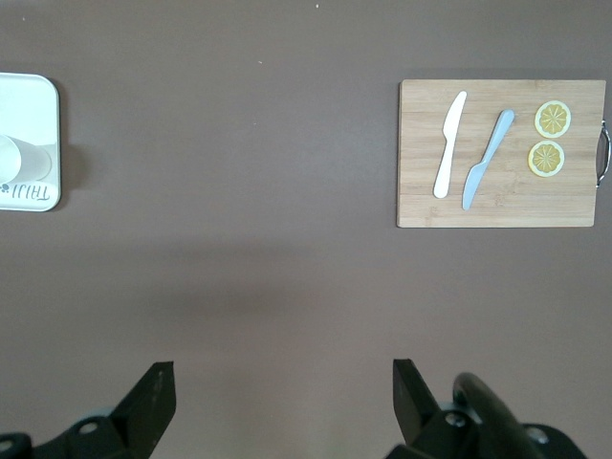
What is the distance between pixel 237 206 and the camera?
62.4 cm

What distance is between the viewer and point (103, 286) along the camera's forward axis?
0.639m

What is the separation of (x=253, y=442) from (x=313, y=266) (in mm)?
344

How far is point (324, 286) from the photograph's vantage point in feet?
2.096

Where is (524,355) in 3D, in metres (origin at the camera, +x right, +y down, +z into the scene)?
(0.385, 0.221, 0.653)

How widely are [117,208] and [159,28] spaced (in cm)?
30.4

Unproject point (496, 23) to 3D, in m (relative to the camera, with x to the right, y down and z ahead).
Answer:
(0.305, -0.336, 0.592)

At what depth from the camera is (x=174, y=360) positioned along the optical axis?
0.653 meters

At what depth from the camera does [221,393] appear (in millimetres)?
660

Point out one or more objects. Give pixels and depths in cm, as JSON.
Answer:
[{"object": "tray", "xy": [39, 96], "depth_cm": 59.6}, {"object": "cup", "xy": [22, 159], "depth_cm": 53.9}]

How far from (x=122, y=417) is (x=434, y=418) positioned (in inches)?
3.73

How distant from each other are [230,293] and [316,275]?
15.2 cm

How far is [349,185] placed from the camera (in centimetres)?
62.1

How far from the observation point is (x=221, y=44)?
0.595 m

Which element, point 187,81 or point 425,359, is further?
point 425,359

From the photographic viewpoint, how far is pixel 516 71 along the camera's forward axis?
0.600 m

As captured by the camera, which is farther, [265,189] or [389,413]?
[389,413]
